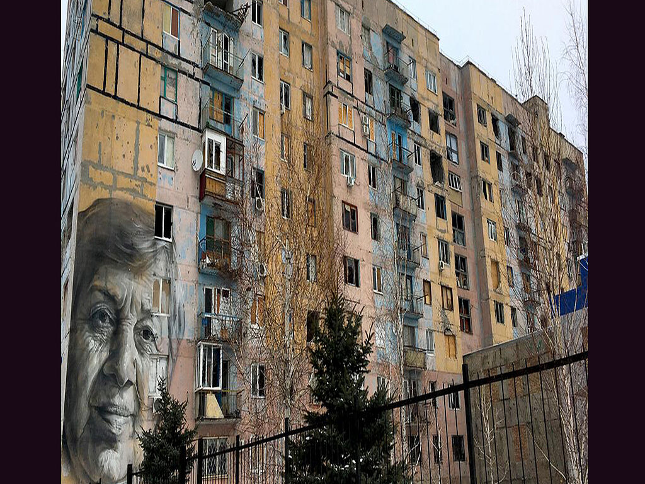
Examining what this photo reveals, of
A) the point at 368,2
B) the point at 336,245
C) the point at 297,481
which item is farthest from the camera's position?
the point at 368,2

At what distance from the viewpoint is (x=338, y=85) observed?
26922 mm

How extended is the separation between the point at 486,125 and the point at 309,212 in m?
16.9

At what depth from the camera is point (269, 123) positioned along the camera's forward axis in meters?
23.9

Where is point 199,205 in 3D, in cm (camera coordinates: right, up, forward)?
(-421, 124, 2105)

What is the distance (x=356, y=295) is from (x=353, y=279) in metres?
0.67

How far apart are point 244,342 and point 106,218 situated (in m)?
5.76

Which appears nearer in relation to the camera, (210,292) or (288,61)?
(210,292)

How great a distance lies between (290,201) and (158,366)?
7914mm

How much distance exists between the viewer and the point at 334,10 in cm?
2789

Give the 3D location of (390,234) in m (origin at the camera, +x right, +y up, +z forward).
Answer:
(3.02, 0.32, 27.09)

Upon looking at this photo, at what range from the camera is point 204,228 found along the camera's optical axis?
20.9 m

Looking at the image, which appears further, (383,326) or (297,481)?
(383,326)

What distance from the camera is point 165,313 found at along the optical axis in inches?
758

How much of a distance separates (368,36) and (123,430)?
2118 cm

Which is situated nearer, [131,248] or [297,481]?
[297,481]

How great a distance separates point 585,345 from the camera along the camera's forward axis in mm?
12406

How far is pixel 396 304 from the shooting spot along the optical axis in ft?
79.2

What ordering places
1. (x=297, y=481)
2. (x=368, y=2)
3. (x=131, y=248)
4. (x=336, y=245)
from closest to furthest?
(x=297, y=481) < (x=131, y=248) < (x=336, y=245) < (x=368, y=2)

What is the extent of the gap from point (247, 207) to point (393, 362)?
28.9 ft

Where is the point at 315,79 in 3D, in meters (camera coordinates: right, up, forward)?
(-0.29, 7.07, 26.59)

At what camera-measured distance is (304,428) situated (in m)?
6.22

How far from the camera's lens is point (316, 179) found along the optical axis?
22.3 m
